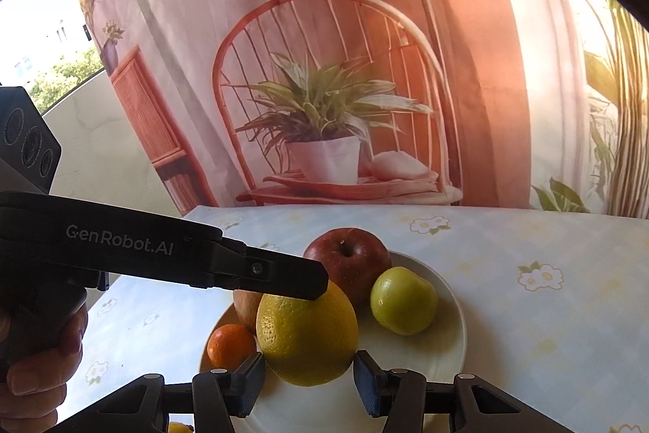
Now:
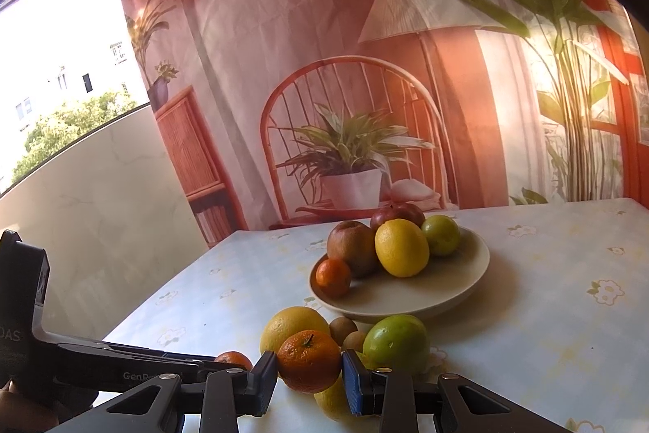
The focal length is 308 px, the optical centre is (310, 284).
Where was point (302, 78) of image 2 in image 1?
[254, 23]
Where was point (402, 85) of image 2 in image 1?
[387, 24]
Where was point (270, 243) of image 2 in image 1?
hidden
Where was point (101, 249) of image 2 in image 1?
hidden
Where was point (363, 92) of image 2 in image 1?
[332, 35]
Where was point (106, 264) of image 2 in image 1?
hidden
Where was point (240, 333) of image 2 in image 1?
hidden
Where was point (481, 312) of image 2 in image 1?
out of view
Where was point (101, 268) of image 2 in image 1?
hidden
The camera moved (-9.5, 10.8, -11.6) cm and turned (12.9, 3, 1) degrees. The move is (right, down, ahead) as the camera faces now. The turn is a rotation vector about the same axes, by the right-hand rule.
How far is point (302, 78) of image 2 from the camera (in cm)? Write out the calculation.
In image 1: (254, 23)
Lens distortion: too large to triangulate
Depth by eye ~ 52.6 cm
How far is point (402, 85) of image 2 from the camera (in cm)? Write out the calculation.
In image 1: (387, 24)
Lens distortion: too large to triangulate
Depth by eye ~ 46.1 cm
